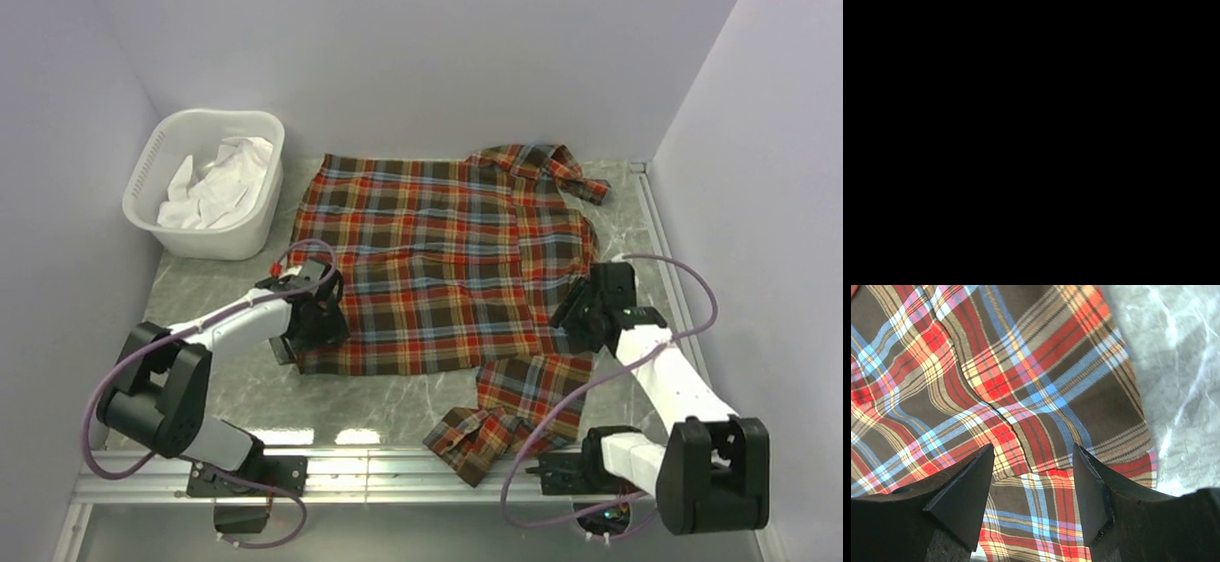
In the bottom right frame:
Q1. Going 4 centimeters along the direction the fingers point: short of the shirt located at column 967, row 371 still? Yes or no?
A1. yes

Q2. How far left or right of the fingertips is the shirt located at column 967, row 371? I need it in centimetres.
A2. left by 6.0 centimeters

